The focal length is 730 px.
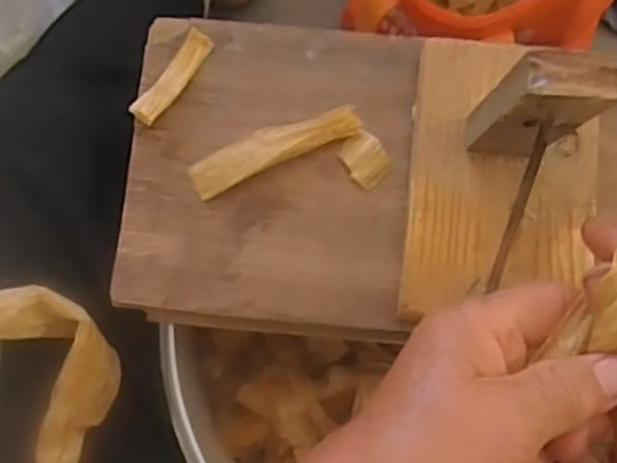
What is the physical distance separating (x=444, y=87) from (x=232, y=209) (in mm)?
122

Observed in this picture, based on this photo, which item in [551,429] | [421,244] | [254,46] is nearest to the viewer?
[551,429]

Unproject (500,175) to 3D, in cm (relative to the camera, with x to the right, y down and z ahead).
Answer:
(9.2, -2.7, 35.3)

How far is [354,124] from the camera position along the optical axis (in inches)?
14.72

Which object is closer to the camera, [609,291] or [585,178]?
[609,291]

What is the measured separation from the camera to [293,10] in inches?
28.54

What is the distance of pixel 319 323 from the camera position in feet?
1.18

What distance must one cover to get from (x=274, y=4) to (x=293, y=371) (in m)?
0.44

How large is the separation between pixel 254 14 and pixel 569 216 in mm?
465

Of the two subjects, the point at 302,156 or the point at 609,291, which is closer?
the point at 609,291

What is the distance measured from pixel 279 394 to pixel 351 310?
86 mm

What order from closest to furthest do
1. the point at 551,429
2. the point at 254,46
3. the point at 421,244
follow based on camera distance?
1. the point at 551,429
2. the point at 421,244
3. the point at 254,46

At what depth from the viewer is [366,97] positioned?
1.267 feet

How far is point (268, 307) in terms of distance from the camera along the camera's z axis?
14.11 inches

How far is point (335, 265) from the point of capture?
36.4 cm

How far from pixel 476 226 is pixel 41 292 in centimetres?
21.6

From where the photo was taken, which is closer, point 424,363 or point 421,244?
point 424,363

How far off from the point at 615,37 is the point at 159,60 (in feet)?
1.77

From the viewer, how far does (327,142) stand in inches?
14.58

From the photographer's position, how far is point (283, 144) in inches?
14.50

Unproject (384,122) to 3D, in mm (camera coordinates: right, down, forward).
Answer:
(40, -57, 383)

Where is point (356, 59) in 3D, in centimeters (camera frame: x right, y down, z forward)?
(2.6, -9.2, 39.1)

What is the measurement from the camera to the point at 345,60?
39.1 centimetres
